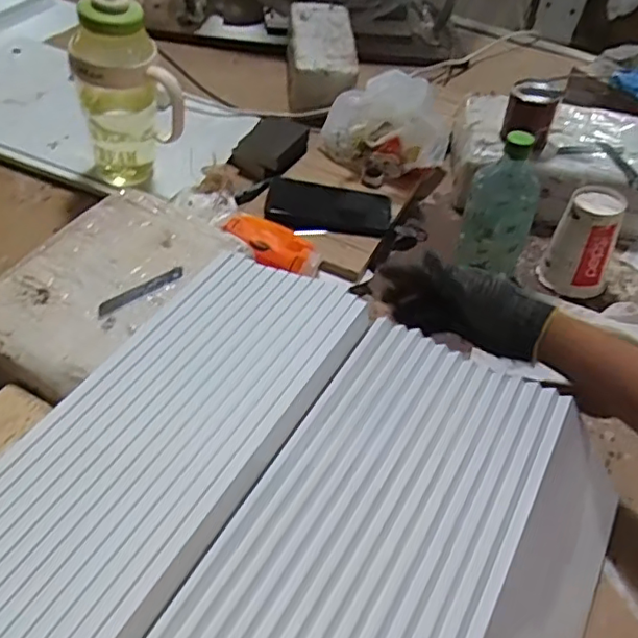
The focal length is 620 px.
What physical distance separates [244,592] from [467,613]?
0.172 m

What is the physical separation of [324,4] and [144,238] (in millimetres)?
700

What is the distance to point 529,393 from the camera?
0.568 m

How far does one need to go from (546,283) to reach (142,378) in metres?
0.527

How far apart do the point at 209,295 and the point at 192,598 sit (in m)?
0.276

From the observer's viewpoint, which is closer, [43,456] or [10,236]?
[43,456]

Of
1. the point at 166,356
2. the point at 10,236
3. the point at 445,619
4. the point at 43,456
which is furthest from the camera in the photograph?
the point at 10,236

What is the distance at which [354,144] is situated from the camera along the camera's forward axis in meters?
0.915

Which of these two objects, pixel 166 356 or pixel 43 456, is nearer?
pixel 43 456

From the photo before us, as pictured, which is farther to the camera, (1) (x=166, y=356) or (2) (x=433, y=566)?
(1) (x=166, y=356)

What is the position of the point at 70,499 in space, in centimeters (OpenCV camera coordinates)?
(-20.5, 14.9, 51.4)

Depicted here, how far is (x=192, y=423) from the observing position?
1.808 ft

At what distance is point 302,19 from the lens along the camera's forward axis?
113.7 cm

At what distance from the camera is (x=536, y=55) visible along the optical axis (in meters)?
1.324

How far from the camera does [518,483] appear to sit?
0.523 m

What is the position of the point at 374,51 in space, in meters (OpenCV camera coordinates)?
(0.108, -0.518, 1.210)

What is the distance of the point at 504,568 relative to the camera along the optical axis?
48.5 centimetres

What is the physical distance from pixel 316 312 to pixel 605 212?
1.253 feet

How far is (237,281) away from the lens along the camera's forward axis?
627 millimetres

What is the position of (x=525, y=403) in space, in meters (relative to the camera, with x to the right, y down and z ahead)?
(0.187, 0.077, 0.564)

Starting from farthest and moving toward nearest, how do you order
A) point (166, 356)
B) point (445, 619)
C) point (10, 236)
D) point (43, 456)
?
point (10, 236) > point (166, 356) > point (43, 456) > point (445, 619)

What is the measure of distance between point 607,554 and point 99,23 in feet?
2.574

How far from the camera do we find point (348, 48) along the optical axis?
1.058m
